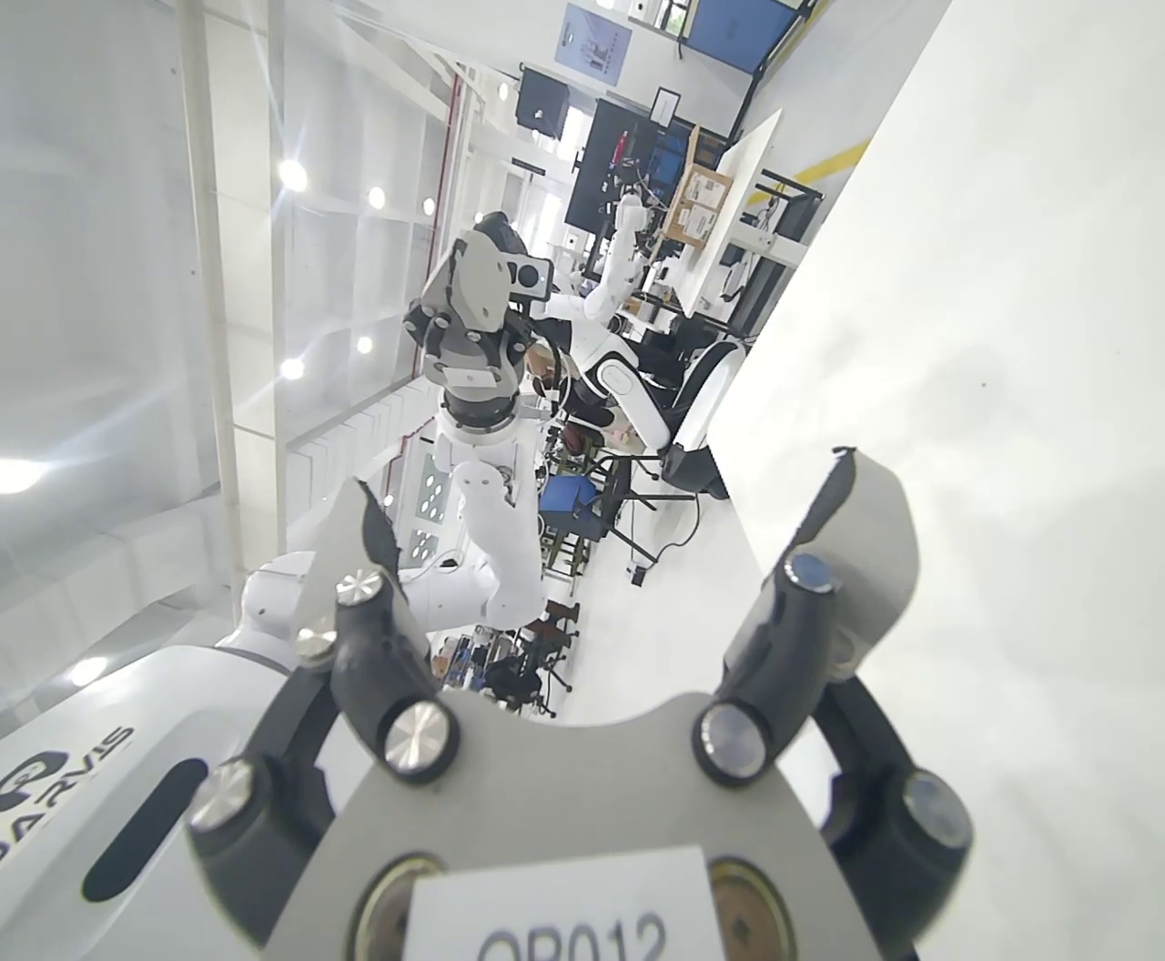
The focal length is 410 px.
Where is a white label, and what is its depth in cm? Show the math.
Position in the image: (644, 905)
Opposite edges: (411, 903), (713, 903)
Span in pixels = 713 - 411 = 302 px
Physical span ≈ 3.5 cm
Distance from the camera = focal length * physical span / span in pixels = 410 * 3.5 / 302 = 4.8 cm
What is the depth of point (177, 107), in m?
2.43
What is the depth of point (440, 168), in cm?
457.8
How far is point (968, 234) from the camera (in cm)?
25.7
